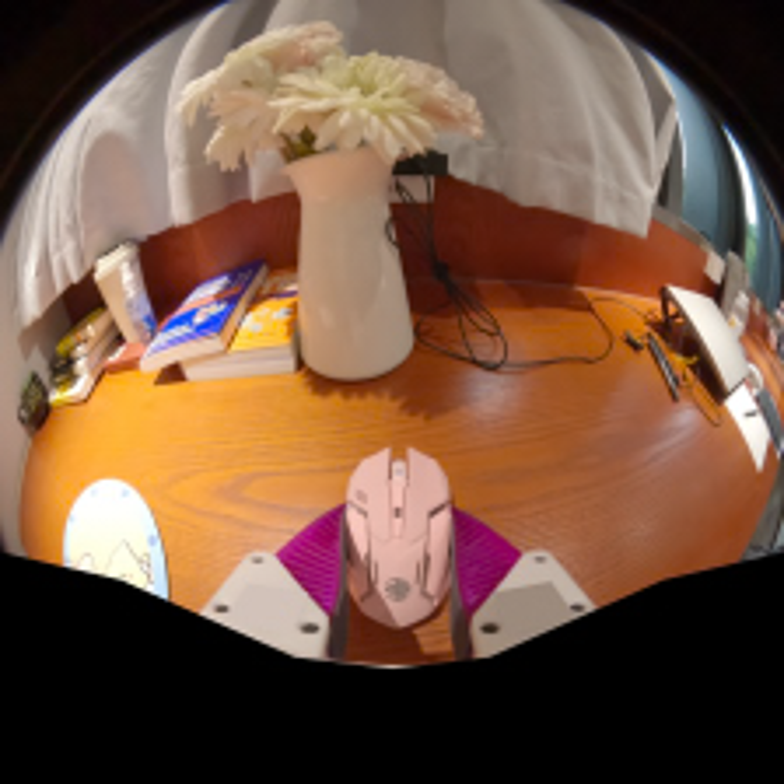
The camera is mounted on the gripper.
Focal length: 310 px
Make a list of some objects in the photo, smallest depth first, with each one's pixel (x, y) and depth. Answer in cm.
white vase: [351, 288], 25.7 cm
blue book: [204, 323], 30.5 cm
yellow book: [264, 341], 30.7 cm

